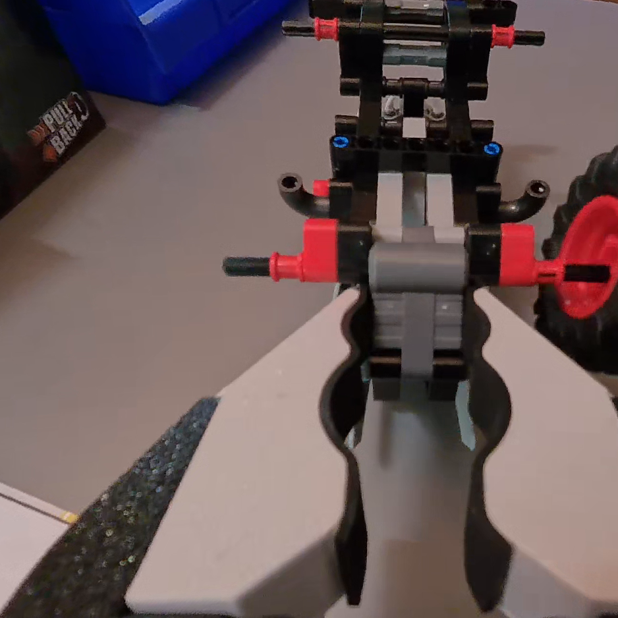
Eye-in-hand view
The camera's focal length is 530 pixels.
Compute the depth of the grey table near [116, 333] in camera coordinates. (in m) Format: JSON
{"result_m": 0.253}
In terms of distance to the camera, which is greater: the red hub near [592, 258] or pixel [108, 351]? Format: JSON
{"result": "pixel [108, 351]"}
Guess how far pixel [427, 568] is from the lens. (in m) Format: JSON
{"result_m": 0.161}
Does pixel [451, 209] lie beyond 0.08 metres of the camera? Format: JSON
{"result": true}
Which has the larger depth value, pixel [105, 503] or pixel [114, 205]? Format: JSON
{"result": "pixel [114, 205]"}
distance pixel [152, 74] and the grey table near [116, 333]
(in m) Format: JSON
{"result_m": 0.177}
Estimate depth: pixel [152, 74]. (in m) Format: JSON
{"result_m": 0.350}
